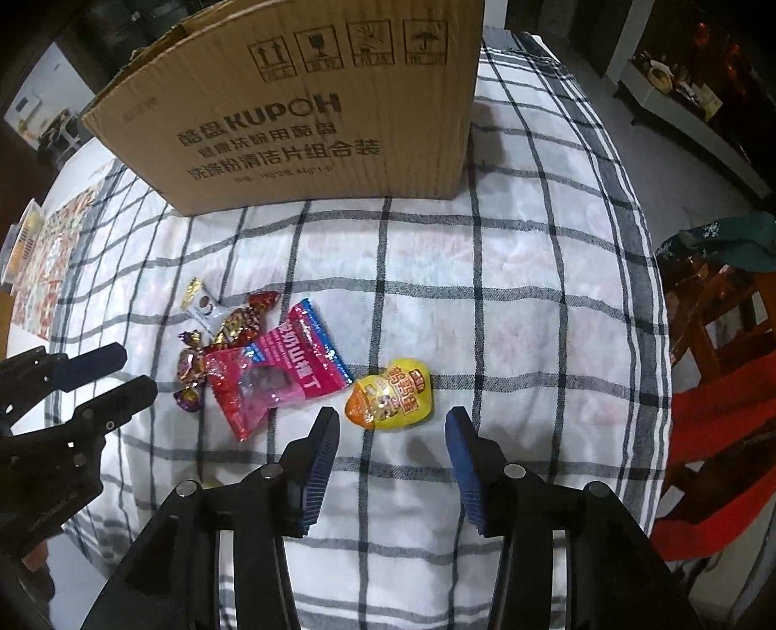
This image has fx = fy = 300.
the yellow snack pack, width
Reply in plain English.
Approximately 4.5 centimeters.

